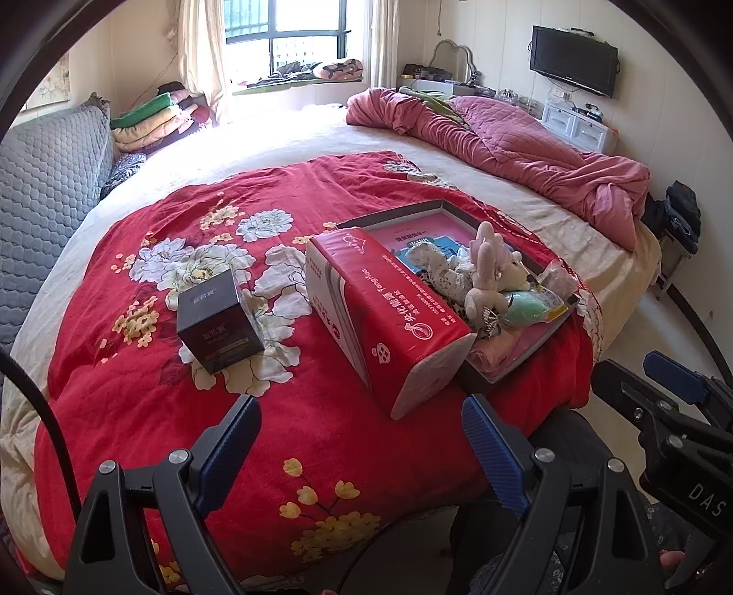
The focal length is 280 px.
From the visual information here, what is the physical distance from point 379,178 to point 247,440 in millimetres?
599

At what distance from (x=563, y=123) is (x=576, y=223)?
1.634m

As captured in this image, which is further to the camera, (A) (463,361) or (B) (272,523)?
(A) (463,361)

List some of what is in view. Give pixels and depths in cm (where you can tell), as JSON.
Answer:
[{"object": "red flowered blanket", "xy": [183, 343]}, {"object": "wide bed", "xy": [320, 137], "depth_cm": 90.5}]

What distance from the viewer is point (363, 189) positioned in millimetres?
542

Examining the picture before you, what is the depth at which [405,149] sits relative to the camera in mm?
801

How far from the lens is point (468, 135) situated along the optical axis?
759 mm

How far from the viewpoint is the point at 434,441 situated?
235 mm

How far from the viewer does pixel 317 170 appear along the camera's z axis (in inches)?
24.61

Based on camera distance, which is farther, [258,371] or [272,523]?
[258,371]

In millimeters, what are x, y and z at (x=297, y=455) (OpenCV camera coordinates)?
(-58, 117, 219)

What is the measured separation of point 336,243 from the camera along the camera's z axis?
274mm

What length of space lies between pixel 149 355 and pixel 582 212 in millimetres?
980

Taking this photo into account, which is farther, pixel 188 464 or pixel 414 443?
pixel 414 443

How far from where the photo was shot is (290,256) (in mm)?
387

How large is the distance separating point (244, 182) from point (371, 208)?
33.7cm

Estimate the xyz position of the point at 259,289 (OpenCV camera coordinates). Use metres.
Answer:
(-0.136, -0.040, 0.349)

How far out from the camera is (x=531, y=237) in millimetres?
442
